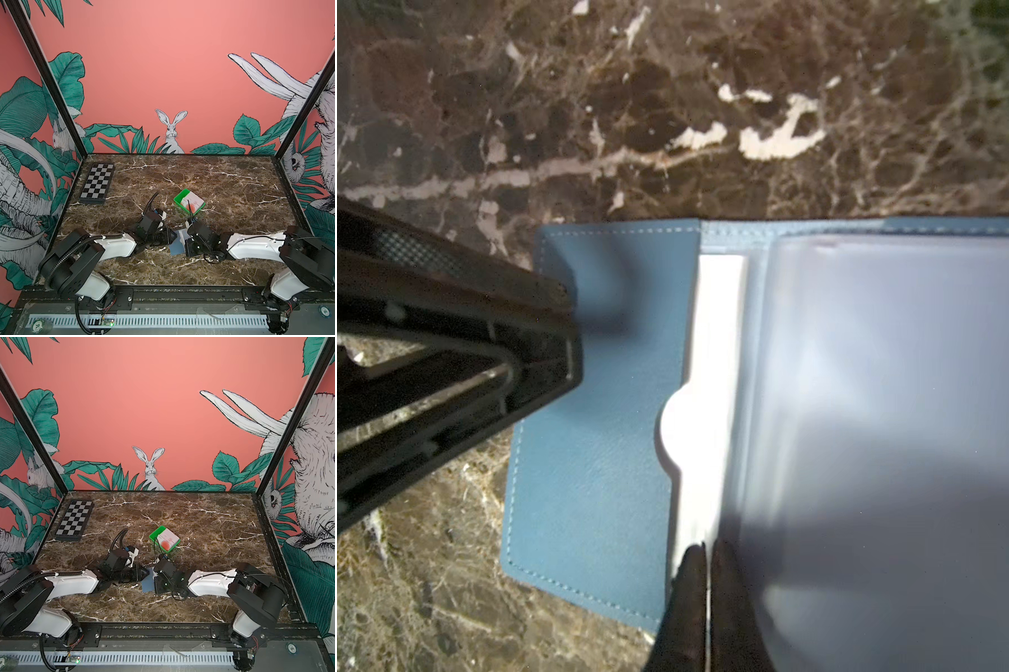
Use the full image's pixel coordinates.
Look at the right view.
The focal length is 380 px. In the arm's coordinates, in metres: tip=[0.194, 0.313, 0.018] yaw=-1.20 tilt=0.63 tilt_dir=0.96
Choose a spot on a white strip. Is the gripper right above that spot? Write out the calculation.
White strip: at (713, 361)
Spot straight below the gripper: (712, 555)
Error right in the picture ≈ 0.001 m
Error up in the picture ≈ 0.047 m
Picture right, in the arm's axes = (cos(yaw), sin(yaw)) = (cos(-1.20), sin(-1.20)) = (0.362, -0.932)
Picture up, in the arm's axes = (-sin(yaw), cos(yaw)) = (0.932, 0.362)
Move = error right × picture right + error up × picture up = 0.001 × (0.362, -0.932) + 0.047 × (0.932, 0.362) = (0.044, 0.016) m
Goal = tip + move = (0.194, 0.313) + (0.044, 0.016) = (0.238, 0.329) m
Length of the move = √(0.044² + 0.016²) = 0.047 m
Lined up (within 0.02 m)? 0.047 ≥ 0.02, so no
